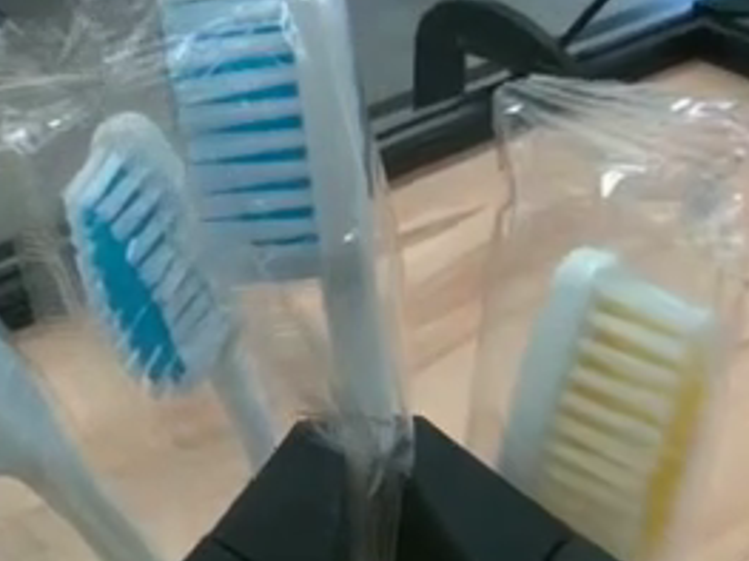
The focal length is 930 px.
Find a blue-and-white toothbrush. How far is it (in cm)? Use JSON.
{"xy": [254, 18], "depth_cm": 7.9}
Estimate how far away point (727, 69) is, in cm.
50.5
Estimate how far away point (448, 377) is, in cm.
33.8
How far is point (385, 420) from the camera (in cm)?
9.1
